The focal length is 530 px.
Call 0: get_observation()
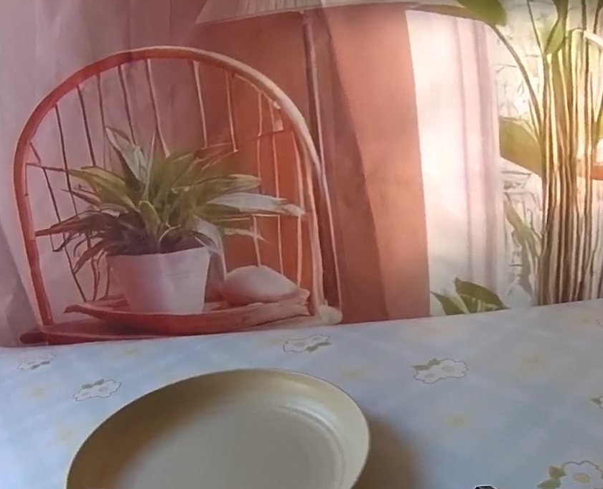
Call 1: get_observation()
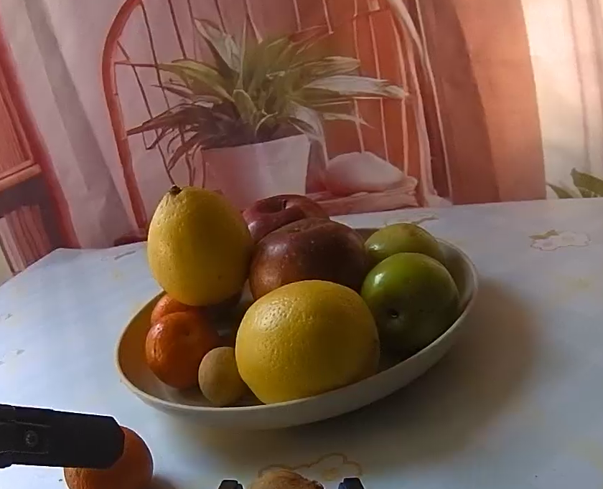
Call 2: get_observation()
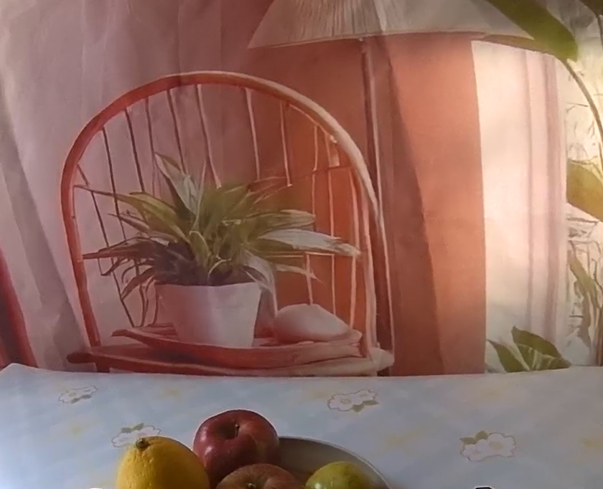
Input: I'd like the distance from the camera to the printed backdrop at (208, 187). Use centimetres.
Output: 60 centimetres.
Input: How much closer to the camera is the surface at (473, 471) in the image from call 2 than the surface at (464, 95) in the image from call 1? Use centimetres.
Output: 20 centimetres.
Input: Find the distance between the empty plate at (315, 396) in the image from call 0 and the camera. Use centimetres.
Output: 36 centimetres.
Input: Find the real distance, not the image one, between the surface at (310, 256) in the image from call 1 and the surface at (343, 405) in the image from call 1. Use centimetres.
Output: 8 centimetres.
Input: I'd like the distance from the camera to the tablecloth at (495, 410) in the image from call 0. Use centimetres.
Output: 35 centimetres.
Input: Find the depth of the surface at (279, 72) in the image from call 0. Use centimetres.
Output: 57 centimetres.
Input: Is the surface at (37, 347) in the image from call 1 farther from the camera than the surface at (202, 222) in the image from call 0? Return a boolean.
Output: False
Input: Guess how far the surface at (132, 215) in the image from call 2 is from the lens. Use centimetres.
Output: 63 centimetres.
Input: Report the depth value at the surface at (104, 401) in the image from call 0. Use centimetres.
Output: 44 centimetres.
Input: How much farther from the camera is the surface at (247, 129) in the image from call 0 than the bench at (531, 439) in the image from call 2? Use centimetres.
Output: 22 centimetres.
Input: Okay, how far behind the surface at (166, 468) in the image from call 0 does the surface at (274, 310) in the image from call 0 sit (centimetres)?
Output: 32 centimetres.
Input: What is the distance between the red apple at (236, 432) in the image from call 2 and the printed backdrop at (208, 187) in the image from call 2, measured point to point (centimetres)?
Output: 33 centimetres.
